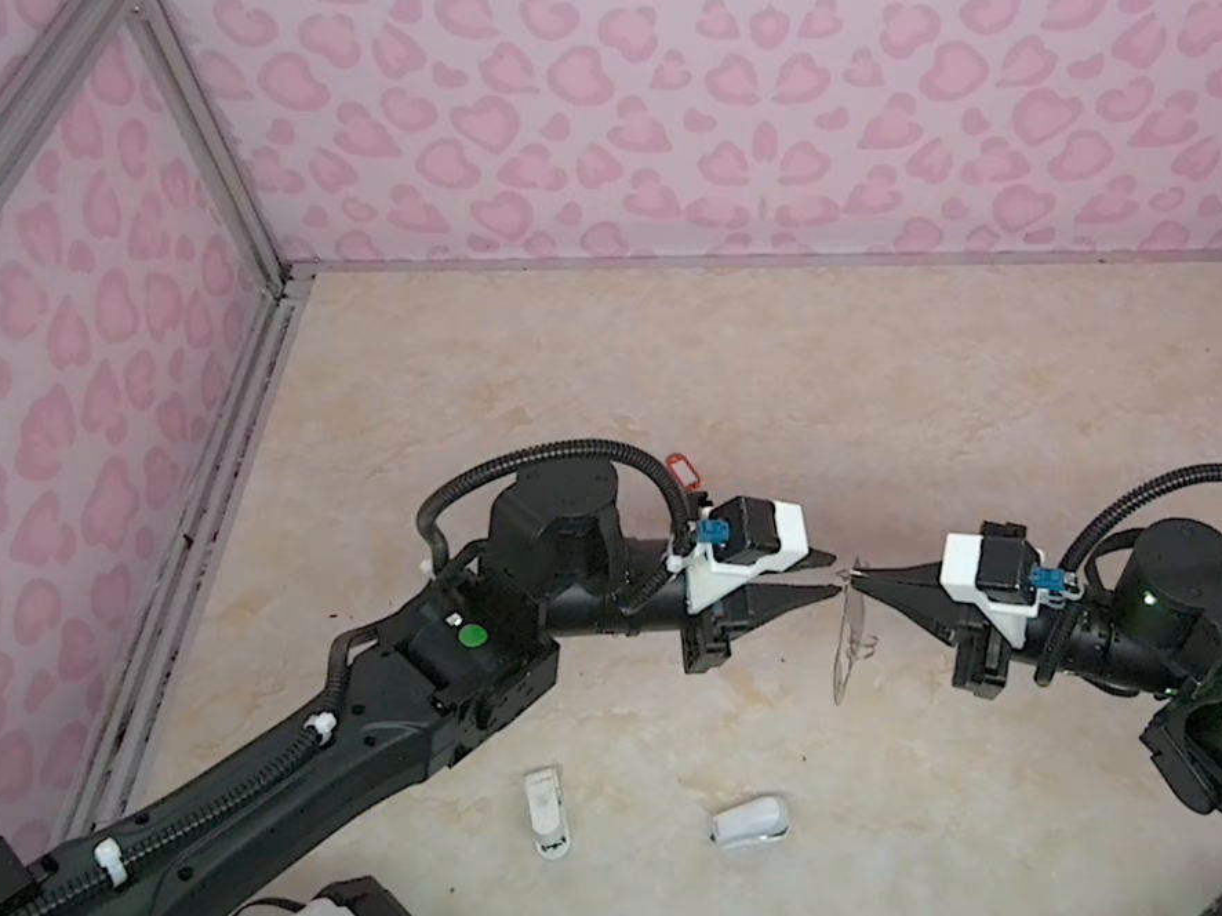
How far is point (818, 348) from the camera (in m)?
1.15
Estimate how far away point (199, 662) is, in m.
0.94
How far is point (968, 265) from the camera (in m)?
1.24
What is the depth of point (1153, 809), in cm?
84.4
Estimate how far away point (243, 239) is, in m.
1.19
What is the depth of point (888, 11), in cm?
101.8
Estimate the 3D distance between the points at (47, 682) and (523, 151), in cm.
67.0
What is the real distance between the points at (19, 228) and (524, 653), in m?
0.60
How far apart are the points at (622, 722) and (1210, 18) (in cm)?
87.3
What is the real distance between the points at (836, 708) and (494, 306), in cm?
59.6
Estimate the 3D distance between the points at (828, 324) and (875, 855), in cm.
55.7
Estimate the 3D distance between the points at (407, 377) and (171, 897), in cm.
73.2
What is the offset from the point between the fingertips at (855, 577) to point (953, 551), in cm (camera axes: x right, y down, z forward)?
4.2, -3.6, -9.7
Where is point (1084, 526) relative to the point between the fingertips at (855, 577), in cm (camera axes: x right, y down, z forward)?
10.8, -5.4, -11.9
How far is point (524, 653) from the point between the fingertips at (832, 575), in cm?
21.2
